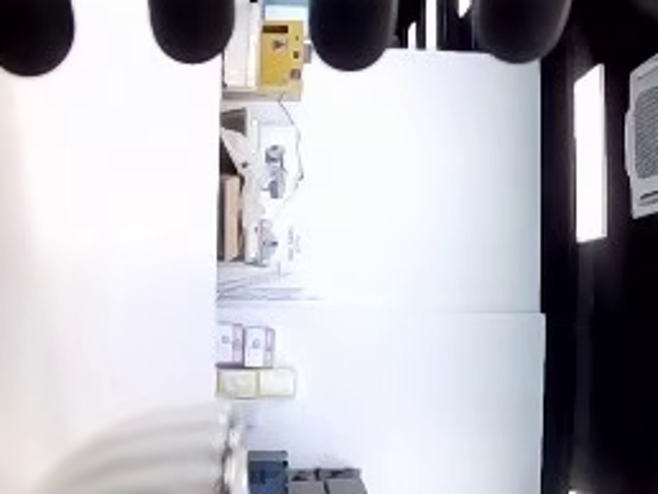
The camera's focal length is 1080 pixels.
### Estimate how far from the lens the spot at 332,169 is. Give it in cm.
About 372.0 cm.

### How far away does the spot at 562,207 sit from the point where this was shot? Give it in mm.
About 3750 mm.

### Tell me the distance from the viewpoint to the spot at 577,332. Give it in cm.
About 373.3 cm.

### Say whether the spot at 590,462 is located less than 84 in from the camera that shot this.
No.

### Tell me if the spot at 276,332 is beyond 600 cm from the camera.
No.

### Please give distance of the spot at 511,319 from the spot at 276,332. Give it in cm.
About 83.4 cm.

